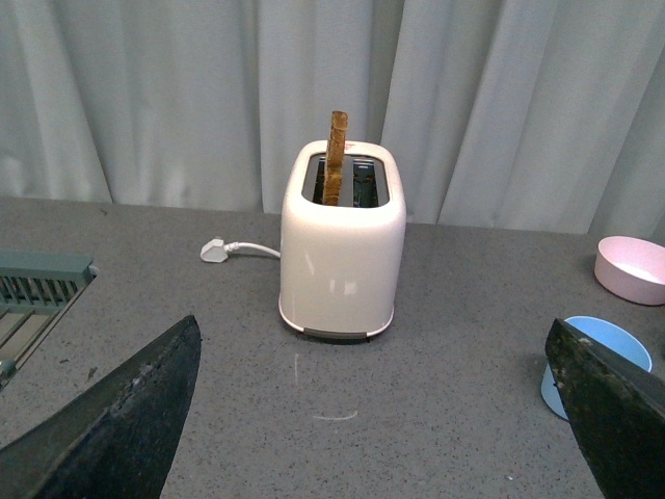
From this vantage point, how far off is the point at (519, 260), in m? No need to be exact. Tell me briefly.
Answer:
The estimated depth of the point at (519, 260) from the camera is 0.65 m.
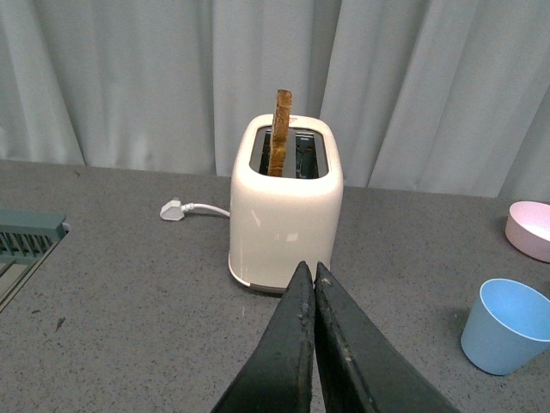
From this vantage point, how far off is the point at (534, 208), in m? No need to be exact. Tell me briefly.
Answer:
The estimated depth of the point at (534, 208) from the camera is 0.61 m.
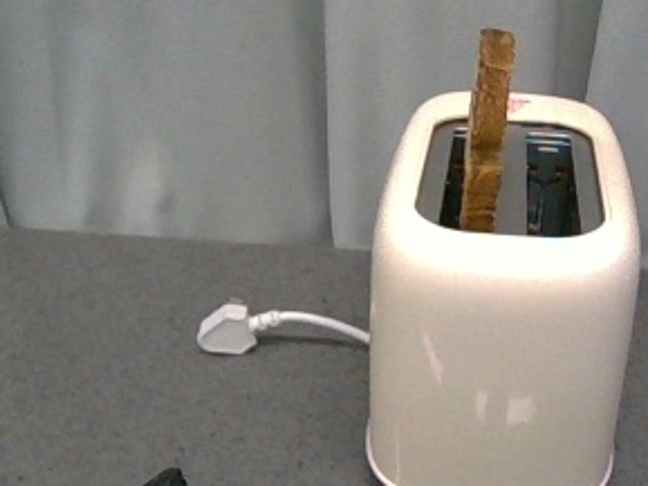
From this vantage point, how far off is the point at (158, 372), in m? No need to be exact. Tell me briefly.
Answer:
The estimated depth of the point at (158, 372) from the camera is 0.60 m.
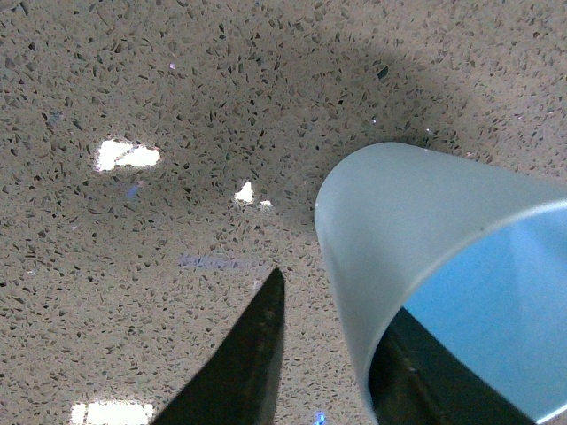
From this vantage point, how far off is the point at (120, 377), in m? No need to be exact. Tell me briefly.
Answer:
The estimated depth of the point at (120, 377) from the camera is 0.16 m.
